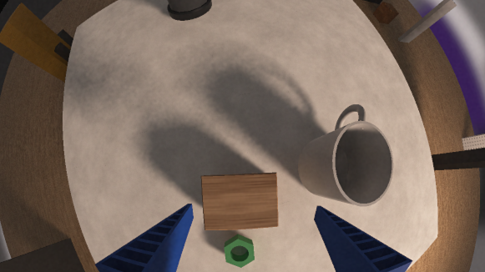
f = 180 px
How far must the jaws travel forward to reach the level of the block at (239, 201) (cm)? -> 4.1 cm
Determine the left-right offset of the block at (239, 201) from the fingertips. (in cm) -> 1.3 cm left
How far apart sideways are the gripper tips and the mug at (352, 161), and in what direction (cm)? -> 15.2 cm right
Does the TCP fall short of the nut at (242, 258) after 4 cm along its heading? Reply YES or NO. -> YES
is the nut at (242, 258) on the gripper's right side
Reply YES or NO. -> NO
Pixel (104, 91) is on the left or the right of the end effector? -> left
